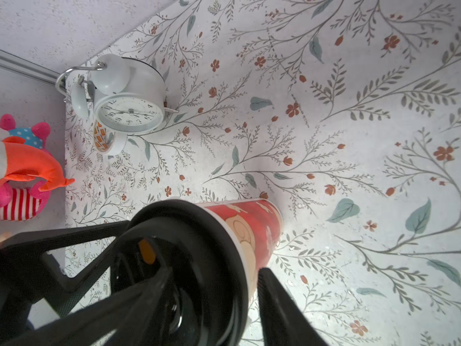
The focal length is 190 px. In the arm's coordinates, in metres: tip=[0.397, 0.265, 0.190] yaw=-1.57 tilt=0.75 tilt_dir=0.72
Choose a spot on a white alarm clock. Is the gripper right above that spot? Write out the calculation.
White alarm clock: at (126, 88)
Going straight down, the gripper lands at: (216, 279)
Error right in the image ≈ -0.183 m
Error up in the image ≈ 0.163 m
Image right, in the arm's axes = (cos(yaw), sin(yaw)) = (cos(-1.57), sin(-1.57)) = (0.001, -1.000)
Image up, in the arm's axes = (-sin(yaw), cos(yaw)) = (1.000, 0.001)
Move = error right * image right + error up * image up = -0.183 * (0.001, -1.000) + 0.163 * (1.000, 0.001) = (0.163, 0.183) m
Target = tip + move = (0.397, 0.265) + (0.163, 0.183) = (0.560, 0.448) m
Length of the move = sqrt(0.163^2 + 0.183^2) = 0.245 m
Lined up (within 0.02 m)? 0.245 >= 0.02, so no
